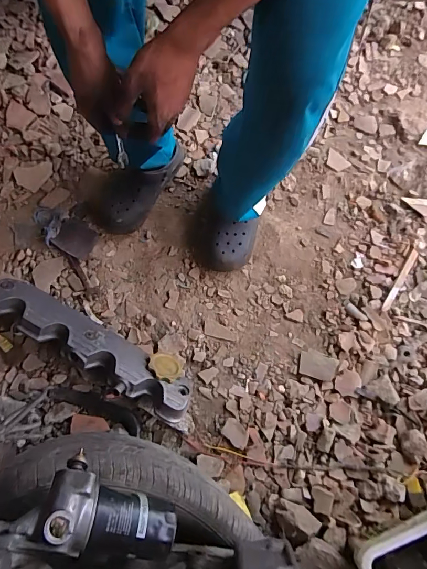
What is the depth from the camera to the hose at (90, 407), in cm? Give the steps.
Edges: (49, 389), (140, 431)
Physical size across the view ≈ 21.3 cm
Size in the image = √((140 − 49)² + (431 − 389)²) = 100 px
Focal length ≈ 370 px
Distance from the camera = focal length × physical size ÷ size in the image = 370 × 21.3 ÷ 100 = 78.8 cm
